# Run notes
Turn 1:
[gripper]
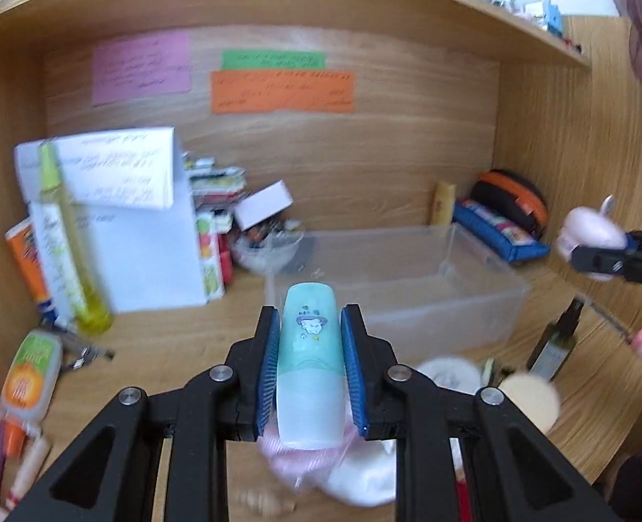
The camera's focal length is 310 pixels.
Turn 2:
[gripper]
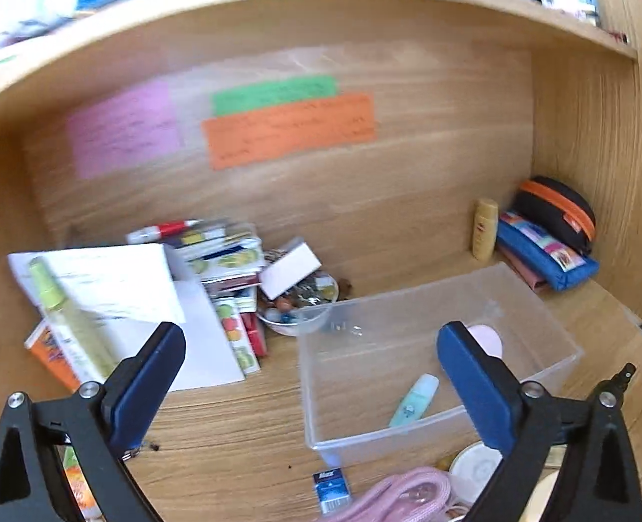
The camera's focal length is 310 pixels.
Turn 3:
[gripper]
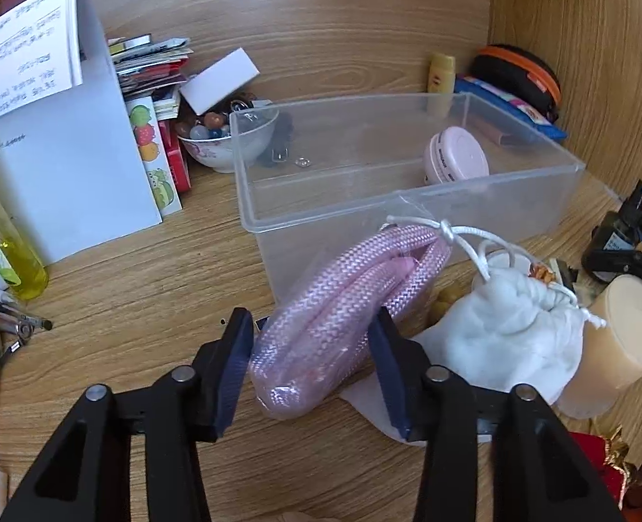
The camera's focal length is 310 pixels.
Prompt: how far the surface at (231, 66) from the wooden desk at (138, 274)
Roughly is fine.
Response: Measured in 3D, the distance from the surface at (231, 66) to the wooden desk at (138, 274) is 0.20 meters.

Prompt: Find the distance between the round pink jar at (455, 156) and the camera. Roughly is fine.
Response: In this image, the depth of the round pink jar at (455, 156) is roughly 0.22 meters.

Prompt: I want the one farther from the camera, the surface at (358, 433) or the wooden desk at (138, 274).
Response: When the surface at (358, 433) and the wooden desk at (138, 274) are compared by camera distance, the farther is the wooden desk at (138, 274).

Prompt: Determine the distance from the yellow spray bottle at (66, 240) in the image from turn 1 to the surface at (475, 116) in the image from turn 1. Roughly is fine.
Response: The vector from the yellow spray bottle at (66, 240) in the image from turn 1 to the surface at (475, 116) in the image from turn 1 has a length of 0.66 meters.

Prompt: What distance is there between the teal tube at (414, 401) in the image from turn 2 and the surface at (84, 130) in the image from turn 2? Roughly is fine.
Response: The teal tube at (414, 401) in the image from turn 2 and the surface at (84, 130) in the image from turn 2 sit about 0.47 meters from each other.

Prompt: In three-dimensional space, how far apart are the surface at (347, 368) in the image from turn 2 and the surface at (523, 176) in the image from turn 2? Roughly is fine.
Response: The 3D distance between the surface at (347, 368) in the image from turn 2 and the surface at (523, 176) in the image from turn 2 comes to 0.45 meters.

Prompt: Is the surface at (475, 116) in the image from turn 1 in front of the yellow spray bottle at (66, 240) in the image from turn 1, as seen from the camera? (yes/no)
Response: No.

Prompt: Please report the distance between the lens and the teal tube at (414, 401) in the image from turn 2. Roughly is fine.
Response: The z-distance from the camera to the teal tube at (414, 401) in the image from turn 2 is 0.27 meters.

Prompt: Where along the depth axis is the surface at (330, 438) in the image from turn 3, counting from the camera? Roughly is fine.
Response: The distance from the camera to the surface at (330, 438) in the image from turn 3 is 0.13 meters.

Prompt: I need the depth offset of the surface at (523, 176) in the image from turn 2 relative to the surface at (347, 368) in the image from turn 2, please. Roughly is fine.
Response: With the surface at (347, 368) in the image from turn 2 set to zero depth, the surface at (523, 176) in the image from turn 2 sits at 0.12 meters.

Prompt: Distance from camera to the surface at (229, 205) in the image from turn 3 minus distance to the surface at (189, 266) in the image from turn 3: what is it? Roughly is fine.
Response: Compared with the surface at (189, 266) in the image from turn 3, the surface at (229, 205) in the image from turn 3 is farther from the lens by 0.05 meters.

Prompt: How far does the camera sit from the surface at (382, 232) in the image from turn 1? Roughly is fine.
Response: The estimated depth of the surface at (382, 232) in the image from turn 1 from the camera is 0.37 meters.

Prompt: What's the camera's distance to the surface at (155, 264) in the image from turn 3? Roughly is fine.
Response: The surface at (155, 264) in the image from turn 3 is at a depth of 0.21 meters.

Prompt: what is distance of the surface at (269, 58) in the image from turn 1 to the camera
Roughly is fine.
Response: Seen from the camera, the surface at (269, 58) in the image from turn 1 lies at a depth of 0.34 meters.

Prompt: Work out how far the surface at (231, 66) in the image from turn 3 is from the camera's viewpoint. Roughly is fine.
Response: In camera coordinates, the surface at (231, 66) in the image from turn 3 has a depth of 0.23 meters.

